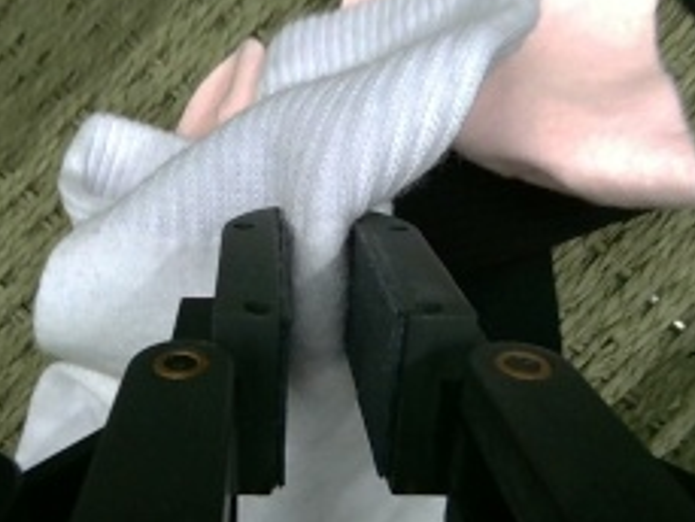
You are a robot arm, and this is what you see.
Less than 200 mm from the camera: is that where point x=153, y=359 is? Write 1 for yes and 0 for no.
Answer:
1
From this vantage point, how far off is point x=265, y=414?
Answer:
Around 83 mm.
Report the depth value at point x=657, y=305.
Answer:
Around 185 mm.
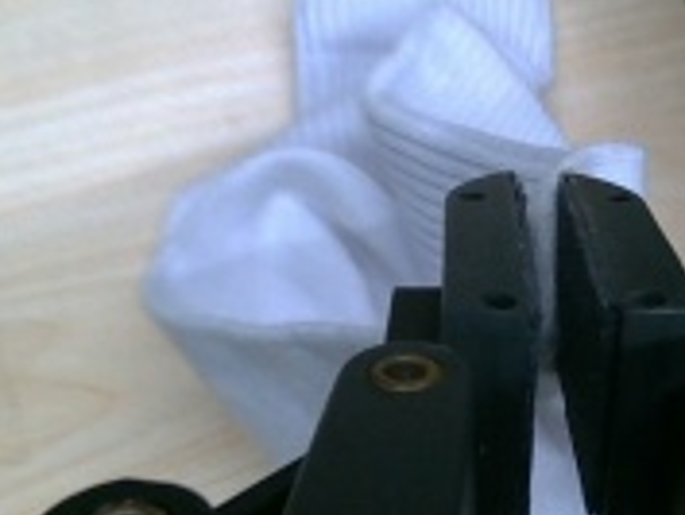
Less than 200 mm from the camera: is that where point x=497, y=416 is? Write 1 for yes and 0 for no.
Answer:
1
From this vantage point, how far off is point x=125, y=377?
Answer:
Around 222 mm.
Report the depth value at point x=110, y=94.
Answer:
Around 233 mm.
